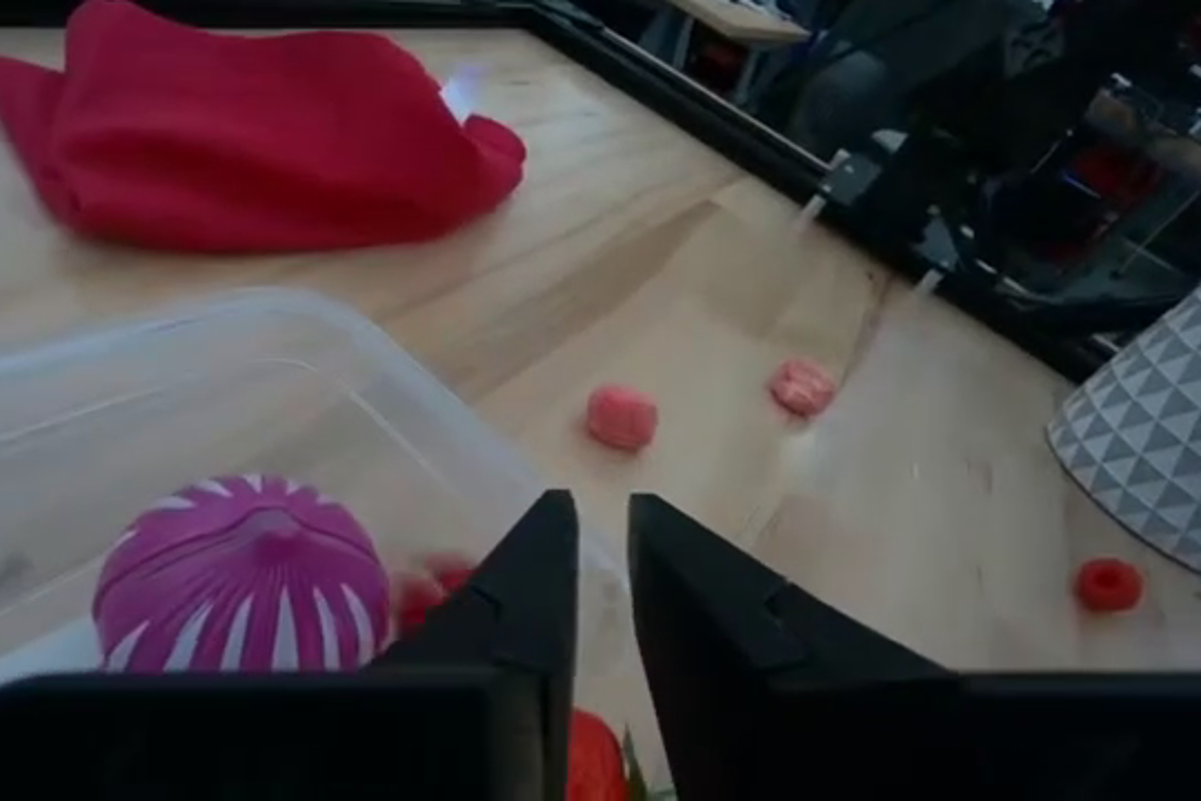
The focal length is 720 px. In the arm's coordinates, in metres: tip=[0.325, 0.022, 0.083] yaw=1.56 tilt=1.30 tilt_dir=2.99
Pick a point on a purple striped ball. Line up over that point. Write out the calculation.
Purple striped ball: at (243, 586)
Where the gripper would land: (407, 782)
Gap right in the picture ≈ -0.047 m
Gap up in the picture ≈ 0.008 m
Picture right, in the arm's axes = (cos(yaw), sin(yaw)) = (cos(1.56), sin(1.56)) = (0.011, 1.000)
Picture up, in the arm's axes = (-sin(yaw), cos(yaw)) = (-1.000, 0.011)
Move = gap right * picture right + gap up * picture up = -0.047 * (0.011, 1.000) + 0.008 * (-1.000, 0.011) = (-0.009, -0.047) m
Target = tip + move = (0.325, 0.022) + (-0.009, -0.047) = (0.316, -0.025) m
Distance to move = sqrt((-0.009)^2 + (-0.047)^2) = 0.048 m
Lined up already (within 0.02 m)? 0.048 >= 0.02, so no
